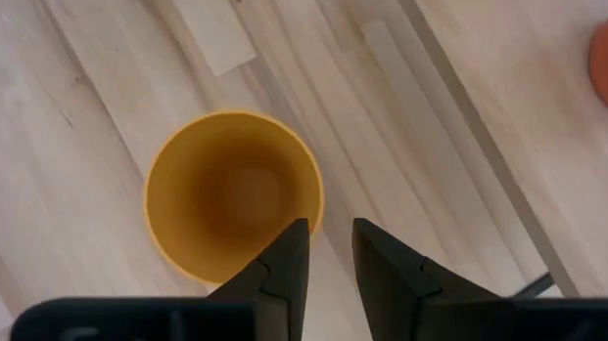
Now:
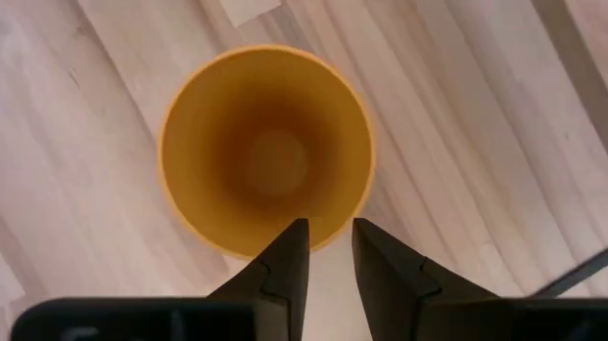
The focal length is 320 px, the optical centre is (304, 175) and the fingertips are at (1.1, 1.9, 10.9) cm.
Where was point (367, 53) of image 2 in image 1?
[333, 97]
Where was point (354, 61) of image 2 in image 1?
[322, 104]
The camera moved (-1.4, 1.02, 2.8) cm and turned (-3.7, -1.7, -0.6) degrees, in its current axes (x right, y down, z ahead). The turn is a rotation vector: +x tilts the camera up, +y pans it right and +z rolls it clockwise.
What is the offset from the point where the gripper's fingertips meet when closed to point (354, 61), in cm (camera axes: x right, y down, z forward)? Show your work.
In image 1: (322, 104)
Lens distortion: small
With the camera's turn undone = (322, 104) rotated by (3.7, 1.7, 0.6) degrees = (333, 82)
Disparity in x = 333 - 354 = -21 px
Pixels from centre = 333 - 304 = 29 px
Depth = (focal length · move right - pixels from centre · move ahead) / disparity = (320 · (-1.4) - 29 · 2.8) / (-21) = (-448 - 81.2) / (-21) = -529.2 / (-21) = 25.2 cm
Right of the camera = (x - centre x) · depth / focal length = (354 - 304) · 25.2 / 320 = 3.9 cm
Down from the camera = (y - centre y) · depth / focal length = (61 - 175) · 25.2 / 320 = -9.0 cm
From the fingertips = (right, down, depth) - fingertips = (3.9, -9.0, 25.2) - (1.1, 1.9, 10.9) = (2.8, -10.9, 14.3) cm
Would the fingertips close on that exact spot? no
